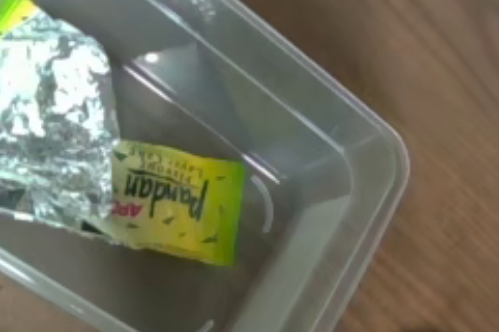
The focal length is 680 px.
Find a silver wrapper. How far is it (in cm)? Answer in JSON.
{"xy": [42, 115], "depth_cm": 29.7}
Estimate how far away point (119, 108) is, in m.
0.337
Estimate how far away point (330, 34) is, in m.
0.399
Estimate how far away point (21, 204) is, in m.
0.297
